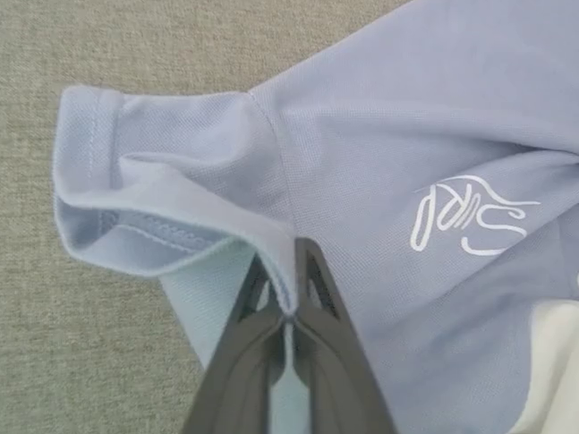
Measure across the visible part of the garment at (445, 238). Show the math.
Physical size ≈ 18.9 cm
Endpoints: (375, 20), (508, 432)
Size in the image = √((508 − 375)² + (432 − 20)²) = 433 px
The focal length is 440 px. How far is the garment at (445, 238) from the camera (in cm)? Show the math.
Distance = focal length × physical size ÷ size in the image = 440 × 18.9 ÷ 433 = 19.2 cm
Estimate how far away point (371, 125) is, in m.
0.19
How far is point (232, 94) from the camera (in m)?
0.18
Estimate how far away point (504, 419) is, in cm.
14.9
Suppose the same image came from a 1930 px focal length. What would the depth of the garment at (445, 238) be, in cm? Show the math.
Distance = focal length × physical size ÷ size in the image = 1930 × 18.9 ÷ 433 = 84.2 cm
